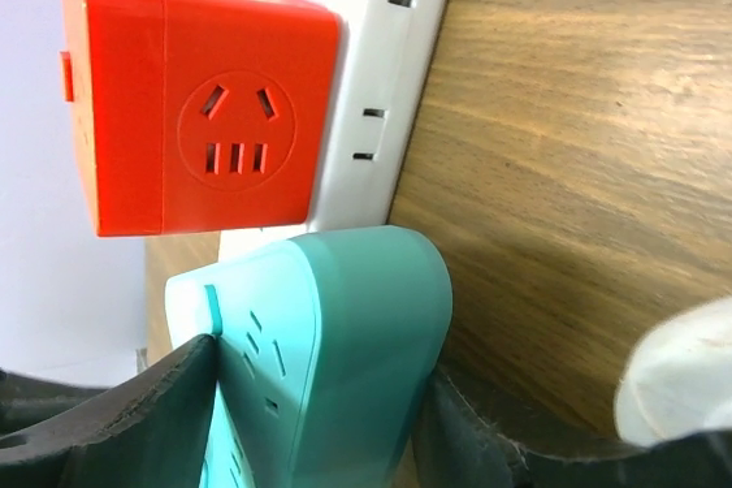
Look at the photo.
[request] If the picture were reflected across its vertical centre line, is the red cube plug located at [199, 78] then to the left or right of the teal socket block located at [329, 322]?
A: left B: right
[reply] B
[request] A speaker who always confuses left and right asks for 'the right one' of the teal socket block located at [329, 322] and the red cube plug located at [199, 78] in this picture. Which do they actually want, the red cube plug located at [199, 78] or the teal socket block located at [329, 322]?
A: the red cube plug B: the teal socket block
[reply] A
[request] In top-left-origin pixel coordinates, would checking whether the y of the teal socket block located at [329, 322] is below the y of the red cube plug located at [199, 78] numerically return true?
A: yes B: no
[reply] B
